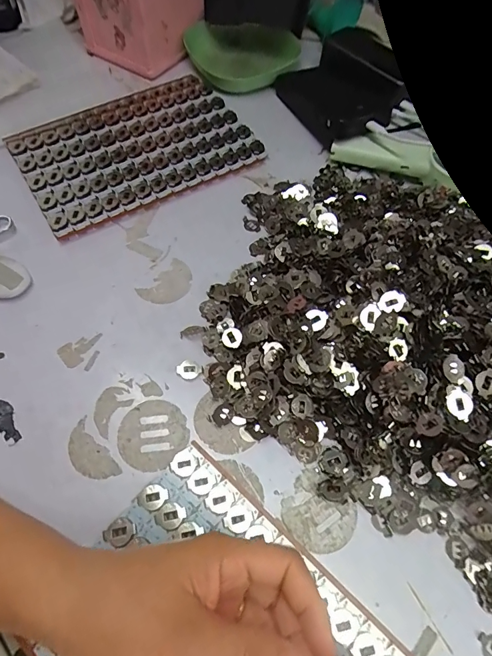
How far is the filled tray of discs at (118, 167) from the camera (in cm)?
45.3
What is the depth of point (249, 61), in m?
0.50
